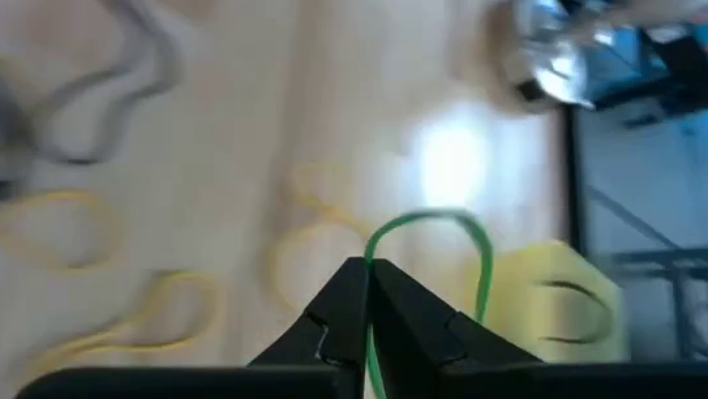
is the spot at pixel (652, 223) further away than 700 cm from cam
No
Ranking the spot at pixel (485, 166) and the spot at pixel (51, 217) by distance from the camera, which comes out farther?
The spot at pixel (485, 166)
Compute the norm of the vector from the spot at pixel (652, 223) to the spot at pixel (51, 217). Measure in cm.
364.2 cm
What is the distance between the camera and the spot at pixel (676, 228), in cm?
331.1 cm
